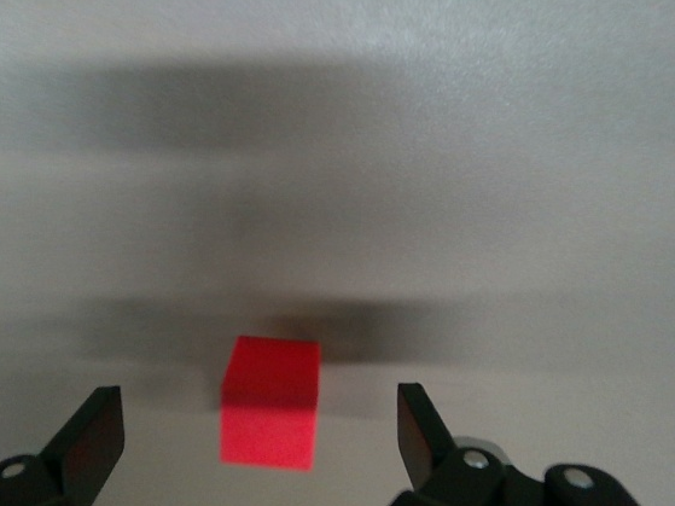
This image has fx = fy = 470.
Guess how far the red cube is from the lens. No need to be exact. -> About 7 inches
